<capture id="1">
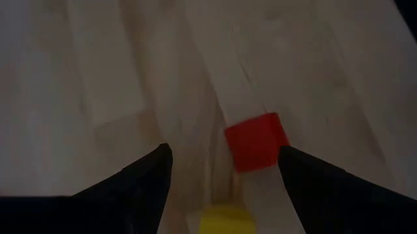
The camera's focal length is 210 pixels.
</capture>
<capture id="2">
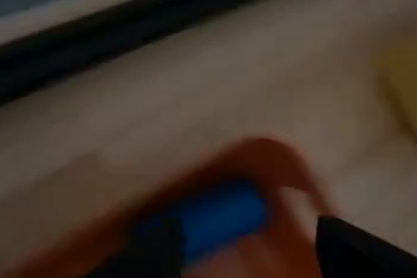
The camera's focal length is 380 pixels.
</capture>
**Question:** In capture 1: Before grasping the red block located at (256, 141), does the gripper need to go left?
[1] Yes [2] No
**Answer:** [2] No

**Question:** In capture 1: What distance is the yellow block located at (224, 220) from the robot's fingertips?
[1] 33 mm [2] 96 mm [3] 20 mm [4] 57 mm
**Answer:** [1] 33 mm

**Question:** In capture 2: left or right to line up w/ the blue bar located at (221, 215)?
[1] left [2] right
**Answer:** [1] left

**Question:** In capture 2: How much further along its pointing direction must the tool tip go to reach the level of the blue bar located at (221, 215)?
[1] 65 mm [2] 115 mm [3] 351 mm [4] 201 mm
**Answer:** [1] 65 mm

